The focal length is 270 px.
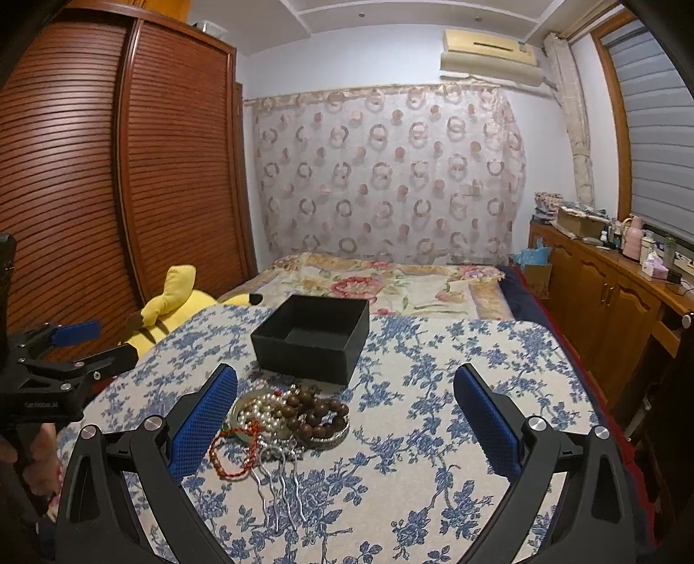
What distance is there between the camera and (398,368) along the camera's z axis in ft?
1.10

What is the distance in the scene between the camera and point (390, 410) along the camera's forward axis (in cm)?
27.3

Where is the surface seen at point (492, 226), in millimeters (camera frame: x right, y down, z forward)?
(1213, -547, 1931)

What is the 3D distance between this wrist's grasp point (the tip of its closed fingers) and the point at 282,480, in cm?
15.9

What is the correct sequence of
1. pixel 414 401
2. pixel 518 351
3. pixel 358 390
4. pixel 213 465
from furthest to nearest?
pixel 518 351 > pixel 358 390 > pixel 414 401 > pixel 213 465

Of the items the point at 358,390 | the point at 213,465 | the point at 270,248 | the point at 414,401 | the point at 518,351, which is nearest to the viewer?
the point at 213,465

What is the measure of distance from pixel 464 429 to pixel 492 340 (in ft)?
0.59

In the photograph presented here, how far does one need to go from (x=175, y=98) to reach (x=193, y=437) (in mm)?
1311

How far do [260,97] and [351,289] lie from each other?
6.710 feet

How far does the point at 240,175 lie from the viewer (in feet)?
4.45

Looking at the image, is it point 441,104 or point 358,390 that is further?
point 441,104

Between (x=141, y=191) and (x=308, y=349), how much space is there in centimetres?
93.4

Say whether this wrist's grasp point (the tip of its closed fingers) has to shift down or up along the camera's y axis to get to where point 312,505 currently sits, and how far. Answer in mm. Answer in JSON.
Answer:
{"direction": "down", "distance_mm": 145}

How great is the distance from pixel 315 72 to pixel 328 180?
1066mm

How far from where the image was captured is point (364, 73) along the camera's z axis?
5.518 ft

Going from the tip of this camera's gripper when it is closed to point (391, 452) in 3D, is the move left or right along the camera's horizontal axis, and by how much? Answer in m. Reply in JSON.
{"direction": "right", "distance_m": 0.043}

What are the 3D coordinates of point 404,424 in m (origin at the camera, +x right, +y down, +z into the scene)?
(0.062, 0.138, 0.253)

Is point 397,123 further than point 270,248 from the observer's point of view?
No

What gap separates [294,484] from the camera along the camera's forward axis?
192 mm

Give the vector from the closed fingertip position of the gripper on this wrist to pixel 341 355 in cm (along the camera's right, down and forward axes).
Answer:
(-0.6, 3.4, 16.4)

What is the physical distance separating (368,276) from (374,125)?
1.35 metres

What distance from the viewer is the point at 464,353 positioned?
348 millimetres

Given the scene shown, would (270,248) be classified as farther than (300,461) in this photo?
Yes

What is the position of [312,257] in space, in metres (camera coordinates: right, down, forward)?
(-0.205, -0.218, 1.618)

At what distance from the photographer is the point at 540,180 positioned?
1681 mm

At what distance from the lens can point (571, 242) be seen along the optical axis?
1.23 metres

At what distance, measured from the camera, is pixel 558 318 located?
137.6 centimetres
